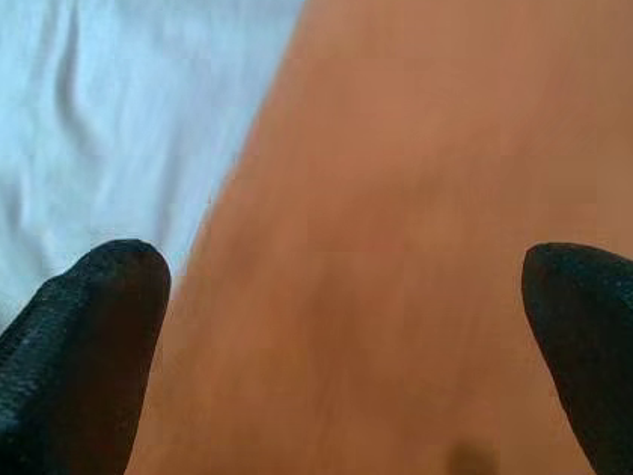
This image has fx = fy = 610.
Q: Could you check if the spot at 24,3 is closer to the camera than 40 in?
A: Yes
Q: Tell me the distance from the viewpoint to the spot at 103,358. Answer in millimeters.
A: About 75 mm
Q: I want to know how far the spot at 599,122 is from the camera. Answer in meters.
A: About 0.253 m
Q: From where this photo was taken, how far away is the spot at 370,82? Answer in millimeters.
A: About 309 mm
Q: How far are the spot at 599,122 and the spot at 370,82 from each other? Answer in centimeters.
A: About 11.1 cm
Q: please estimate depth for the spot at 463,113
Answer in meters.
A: About 0.275 m
